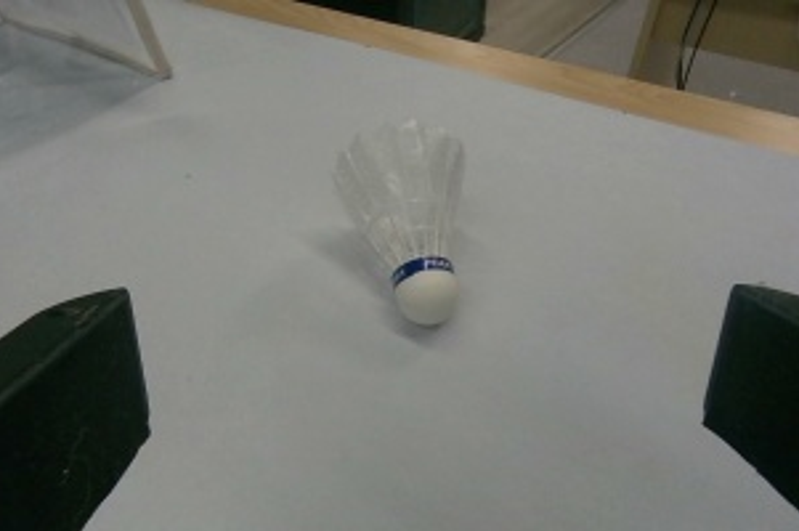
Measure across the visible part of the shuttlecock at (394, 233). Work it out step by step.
Physical span ≈ 7.1 cm
Edges: (392, 294), (400, 125)
Span in the image = √((400 − 392)² + (294 − 125)²) = 169 px
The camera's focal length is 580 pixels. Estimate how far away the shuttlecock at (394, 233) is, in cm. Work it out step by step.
Depth = focal length × physical span ÷ span in the image = 580 × 7.1 ÷ 169 = 24.4 cm
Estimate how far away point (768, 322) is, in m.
0.078
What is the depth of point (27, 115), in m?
0.378
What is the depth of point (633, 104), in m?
0.413
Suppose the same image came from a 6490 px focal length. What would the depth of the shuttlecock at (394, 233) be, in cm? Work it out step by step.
Depth = focal length × physical span ÷ span in the image = 6490 × 7.1 ÷ 169 = 272.7 cm
